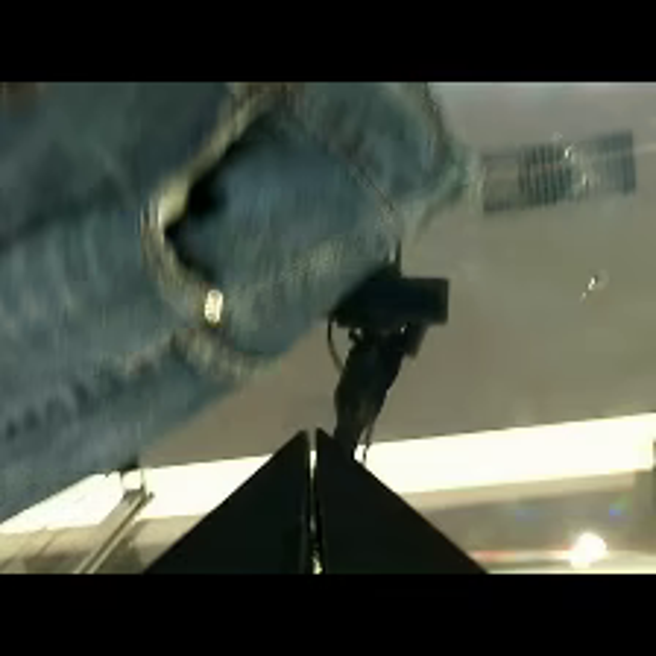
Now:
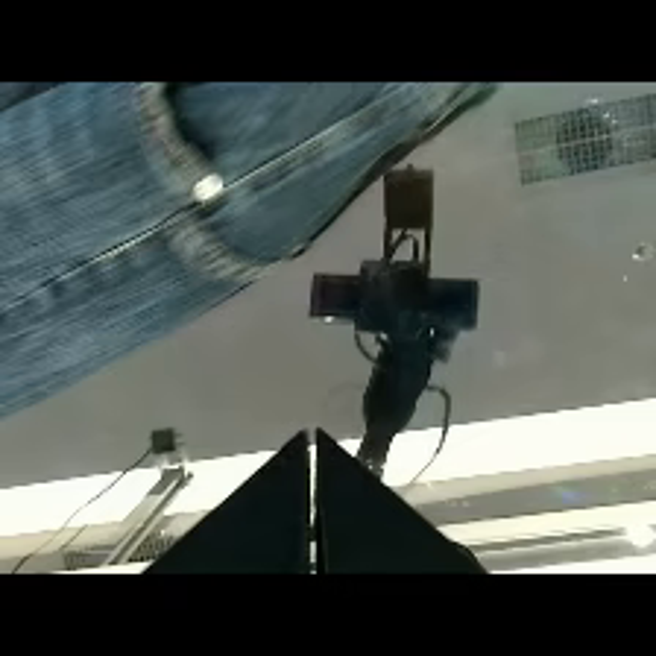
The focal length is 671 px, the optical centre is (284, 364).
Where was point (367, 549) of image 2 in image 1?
on the gripper
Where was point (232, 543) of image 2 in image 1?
on the gripper
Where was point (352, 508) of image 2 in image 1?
on the gripper
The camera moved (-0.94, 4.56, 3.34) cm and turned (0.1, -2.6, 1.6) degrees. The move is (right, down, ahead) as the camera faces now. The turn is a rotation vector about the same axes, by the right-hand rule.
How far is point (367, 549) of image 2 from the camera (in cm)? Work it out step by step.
Match in image 1: it moves with the camera, so can't triangulate
Estimated depth: about 10.6 cm
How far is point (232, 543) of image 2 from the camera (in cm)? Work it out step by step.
Match in image 1: it moves with the camera, so can't triangulate
Estimated depth: about 10.7 cm
